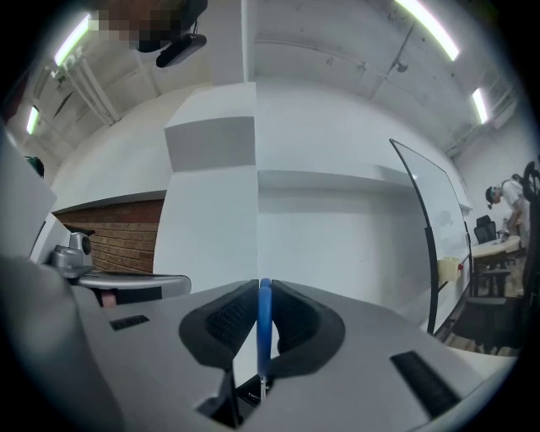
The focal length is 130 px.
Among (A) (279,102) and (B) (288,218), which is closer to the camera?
(B) (288,218)

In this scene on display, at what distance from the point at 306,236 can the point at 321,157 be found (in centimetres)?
41.2

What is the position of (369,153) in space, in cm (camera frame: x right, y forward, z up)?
(66.3, 65.2, 41.6)

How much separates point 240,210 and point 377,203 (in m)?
0.872

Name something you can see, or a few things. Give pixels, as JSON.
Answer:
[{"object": "blue handle", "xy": [264, 324]}]

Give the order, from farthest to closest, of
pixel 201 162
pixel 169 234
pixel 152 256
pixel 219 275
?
pixel 152 256
pixel 201 162
pixel 169 234
pixel 219 275

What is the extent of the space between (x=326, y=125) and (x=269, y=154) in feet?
1.745

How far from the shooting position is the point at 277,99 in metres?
0.811

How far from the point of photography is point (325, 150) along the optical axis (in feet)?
2.012

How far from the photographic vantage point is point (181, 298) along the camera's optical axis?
6.0cm

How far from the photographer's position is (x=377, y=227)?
648 mm

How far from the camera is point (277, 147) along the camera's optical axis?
0.595 m

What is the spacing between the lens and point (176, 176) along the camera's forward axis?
488 mm

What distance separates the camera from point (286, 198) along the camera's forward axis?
66.8 centimetres

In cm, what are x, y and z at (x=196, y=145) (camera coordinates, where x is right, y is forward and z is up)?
(-30.1, 44.8, 30.0)

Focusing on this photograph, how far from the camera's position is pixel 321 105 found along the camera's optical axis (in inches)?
32.49

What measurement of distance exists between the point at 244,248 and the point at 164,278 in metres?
0.320

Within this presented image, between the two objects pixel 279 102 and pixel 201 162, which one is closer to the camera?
pixel 201 162
